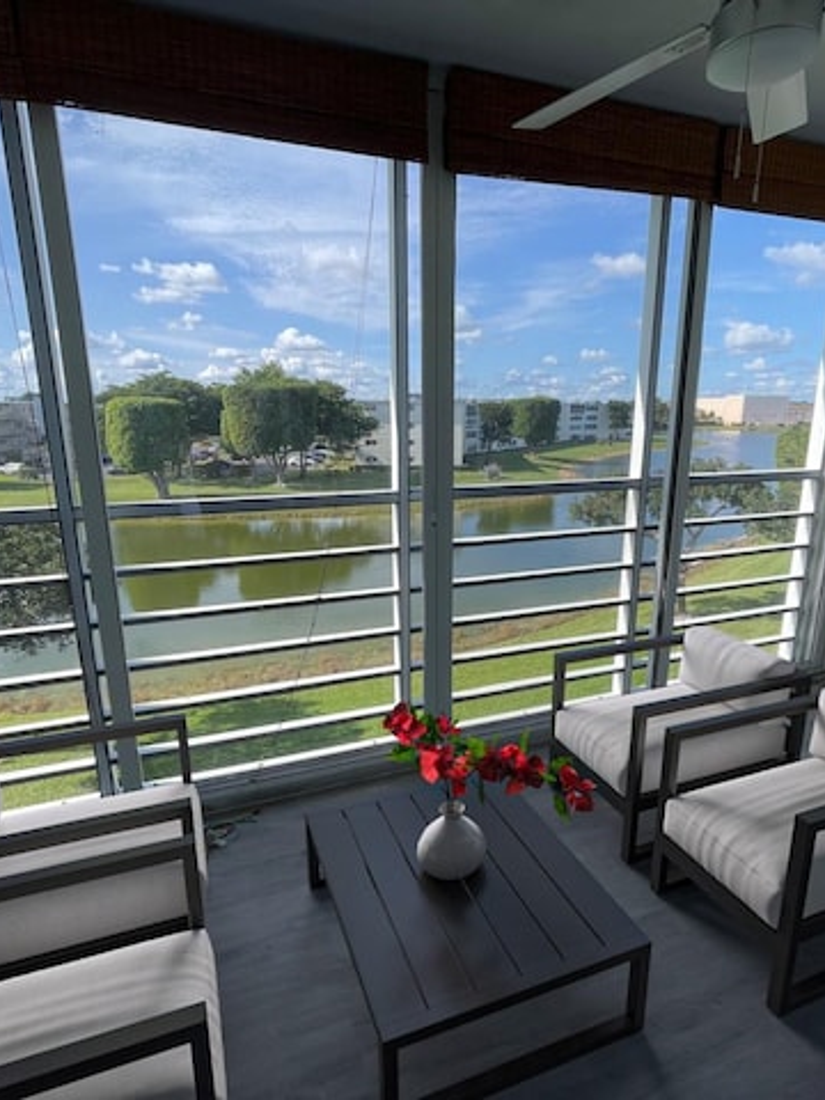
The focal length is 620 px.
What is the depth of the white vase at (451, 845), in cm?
174.7
